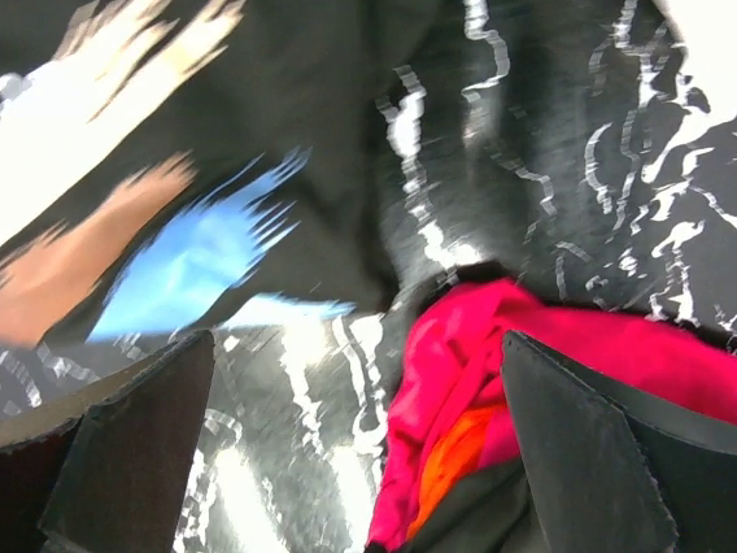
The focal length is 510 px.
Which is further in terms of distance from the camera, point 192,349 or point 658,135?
point 658,135

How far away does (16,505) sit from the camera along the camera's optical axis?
0.065m

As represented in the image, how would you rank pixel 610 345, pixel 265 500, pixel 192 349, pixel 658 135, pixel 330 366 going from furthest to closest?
1. pixel 265 500
2. pixel 330 366
3. pixel 610 345
4. pixel 658 135
5. pixel 192 349

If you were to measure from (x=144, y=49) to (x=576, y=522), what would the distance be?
20.2cm

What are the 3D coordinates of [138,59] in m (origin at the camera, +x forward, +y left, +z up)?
(0.188, 0.087, 0.082)

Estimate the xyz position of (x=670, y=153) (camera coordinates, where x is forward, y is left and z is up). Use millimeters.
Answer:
(222, -132, 54)

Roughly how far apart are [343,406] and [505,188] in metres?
0.154

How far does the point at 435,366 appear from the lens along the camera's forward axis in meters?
0.255

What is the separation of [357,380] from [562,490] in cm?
19.0

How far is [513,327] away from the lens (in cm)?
24.2

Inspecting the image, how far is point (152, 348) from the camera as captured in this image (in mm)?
294

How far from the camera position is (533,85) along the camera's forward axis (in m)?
0.217

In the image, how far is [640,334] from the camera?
24.5 centimetres

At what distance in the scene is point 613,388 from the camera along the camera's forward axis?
0.322ft

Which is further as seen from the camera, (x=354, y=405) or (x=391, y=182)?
(x=354, y=405)

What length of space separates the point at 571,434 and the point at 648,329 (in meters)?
0.173

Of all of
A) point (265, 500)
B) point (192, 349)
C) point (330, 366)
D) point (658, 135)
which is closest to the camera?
point (192, 349)

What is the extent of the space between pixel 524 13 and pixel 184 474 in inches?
8.17

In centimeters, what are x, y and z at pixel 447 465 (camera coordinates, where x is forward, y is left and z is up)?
(25.3, -3.9, -9.4)

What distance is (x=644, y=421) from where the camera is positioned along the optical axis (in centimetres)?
8.2

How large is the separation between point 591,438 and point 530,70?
171 mm

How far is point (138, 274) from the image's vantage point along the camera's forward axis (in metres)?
0.232

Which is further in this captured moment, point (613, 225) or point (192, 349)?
point (613, 225)
